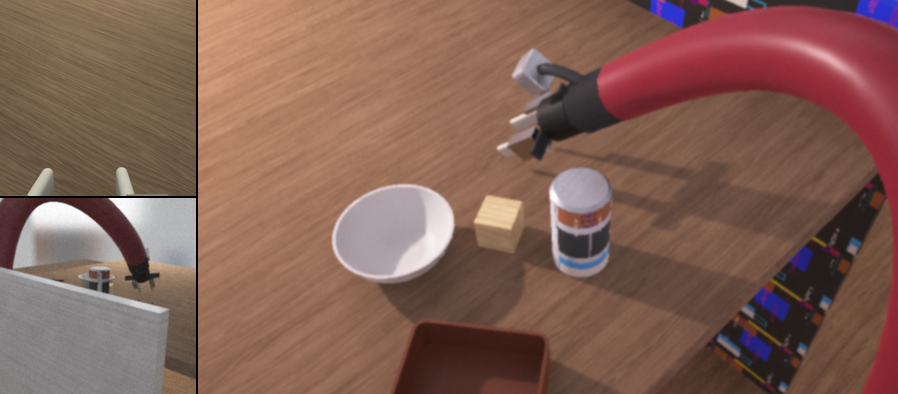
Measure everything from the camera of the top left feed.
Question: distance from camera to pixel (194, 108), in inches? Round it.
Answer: Seen from the camera, pixel (194, 108) lies at a depth of 9 inches.

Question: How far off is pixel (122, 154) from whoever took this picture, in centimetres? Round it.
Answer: The distance between the lens and pixel (122, 154) is 16 centimetres.

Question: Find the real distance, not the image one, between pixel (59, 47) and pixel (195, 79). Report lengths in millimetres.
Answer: The distance from pixel (59, 47) to pixel (195, 79) is 209 millimetres.

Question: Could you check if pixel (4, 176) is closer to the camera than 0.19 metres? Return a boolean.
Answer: true

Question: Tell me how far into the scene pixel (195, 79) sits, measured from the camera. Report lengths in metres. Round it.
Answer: The range from the camera to pixel (195, 79) is 0.27 metres.

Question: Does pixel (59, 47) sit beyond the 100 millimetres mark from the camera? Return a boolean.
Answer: true

